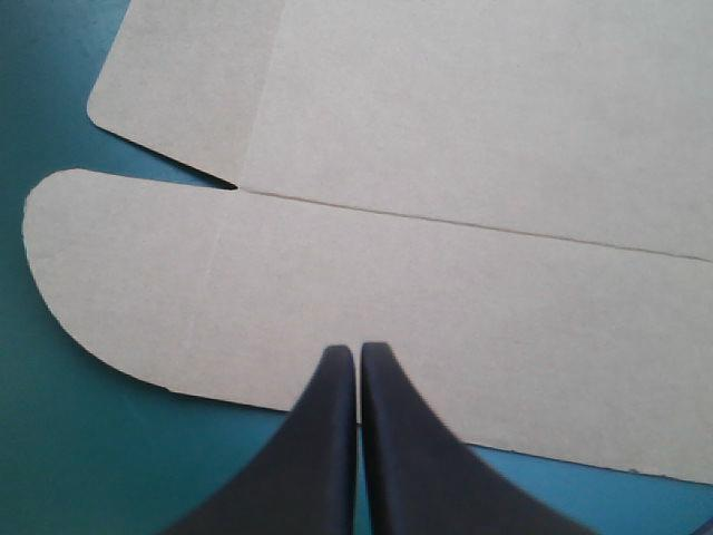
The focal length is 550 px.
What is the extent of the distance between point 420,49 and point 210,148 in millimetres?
130

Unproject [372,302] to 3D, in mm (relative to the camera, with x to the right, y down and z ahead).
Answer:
(9, 28, 247)

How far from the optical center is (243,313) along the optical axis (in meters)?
0.243

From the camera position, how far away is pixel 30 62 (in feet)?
0.984

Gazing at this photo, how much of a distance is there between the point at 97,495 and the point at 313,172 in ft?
0.542

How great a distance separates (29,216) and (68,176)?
26 millimetres

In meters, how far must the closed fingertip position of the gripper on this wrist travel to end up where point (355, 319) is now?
0.123

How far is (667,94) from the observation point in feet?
0.985

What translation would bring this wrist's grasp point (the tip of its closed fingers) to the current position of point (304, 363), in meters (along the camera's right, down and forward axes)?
(-0.022, 0.021, 0.114)

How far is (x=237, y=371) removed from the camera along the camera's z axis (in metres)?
0.233

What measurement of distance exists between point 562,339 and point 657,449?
2.13 inches

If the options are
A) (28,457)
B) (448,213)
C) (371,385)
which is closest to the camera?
(371,385)

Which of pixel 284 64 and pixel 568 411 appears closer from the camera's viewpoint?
pixel 568 411

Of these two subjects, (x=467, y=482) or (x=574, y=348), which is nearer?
(x=467, y=482)

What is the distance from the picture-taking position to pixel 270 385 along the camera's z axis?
23.1 cm

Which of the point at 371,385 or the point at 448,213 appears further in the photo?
the point at 448,213

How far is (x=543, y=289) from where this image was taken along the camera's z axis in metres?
0.251

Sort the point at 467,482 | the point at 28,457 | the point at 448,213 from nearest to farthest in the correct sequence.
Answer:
the point at 467,482, the point at 28,457, the point at 448,213

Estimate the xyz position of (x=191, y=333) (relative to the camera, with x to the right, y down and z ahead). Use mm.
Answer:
(-70, 41, 239)

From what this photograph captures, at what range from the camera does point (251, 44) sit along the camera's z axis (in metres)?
0.311

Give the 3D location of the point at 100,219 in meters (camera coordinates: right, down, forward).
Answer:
(-0.119, -0.010, 0.262)

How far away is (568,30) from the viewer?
31.9cm

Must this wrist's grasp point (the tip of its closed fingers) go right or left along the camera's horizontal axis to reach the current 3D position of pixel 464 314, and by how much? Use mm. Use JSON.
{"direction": "right", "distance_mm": 48}

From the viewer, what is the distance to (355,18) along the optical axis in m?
0.318

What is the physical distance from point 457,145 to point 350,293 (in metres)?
0.098

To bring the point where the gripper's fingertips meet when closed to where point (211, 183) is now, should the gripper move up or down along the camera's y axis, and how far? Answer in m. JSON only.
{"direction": "up", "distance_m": 0.060}

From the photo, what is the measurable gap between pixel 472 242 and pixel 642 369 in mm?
88
